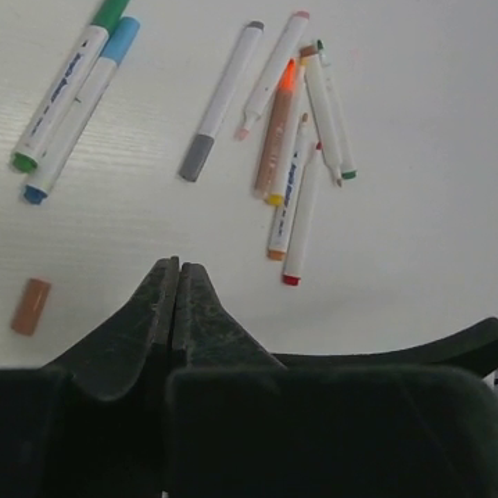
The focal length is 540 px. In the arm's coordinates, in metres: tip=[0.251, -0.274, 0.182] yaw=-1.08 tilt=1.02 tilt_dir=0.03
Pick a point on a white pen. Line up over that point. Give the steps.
White pen: pixel (289, 39)
Where the gripper would land: (3, 240)
Error right in the picture ≈ 0.200 m
Error up in the picture ≈ 0.138 m
Picture right, in the arm's axes = (cos(yaw), sin(yaw)) = (cos(-1.08), sin(-1.08)) = (0.471, -0.882)
Picture up, in the arm's axes = (-sin(yaw), cos(yaw)) = (0.882, 0.471)
Move = error right × picture right + error up × picture up = 0.200 × (0.471, -0.882) + 0.138 × (0.882, 0.471) = (0.216, -0.111) m
New position = tip + move = (0.251, -0.274) + (0.216, -0.111) = (0.467, -0.385) m
Length of the move = √(0.216² + (-0.111)²) = 0.243 m
Lined up before moving (within 0.02 m)? 0.243 ≥ 0.02, so no
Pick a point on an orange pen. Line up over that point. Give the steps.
Orange pen: pixel (286, 85)
Where the gripper would land: (3, 240)
Error right in the picture ≈ 0.199 m
Error up in the picture ≈ 0.106 m
Picture right, in the arm's axes = (cos(yaw), sin(yaw)) = (cos(-1.08), sin(-1.08)) = (0.471, -0.882)
Picture up, in the arm's axes = (-sin(yaw), cos(yaw)) = (0.882, 0.471)
Move = error right × picture right + error up × picture up = 0.199 × (0.471, -0.882) + 0.106 × (0.882, 0.471) = (0.187, -0.126) m
New position = tip + move = (0.251, -0.274) + (0.187, -0.126) = (0.438, -0.400) m
Length of the move = √(0.187² + (-0.126)²) = 0.225 m
Lined up before moving (within 0.02 m)? 0.225 ≥ 0.02, so no
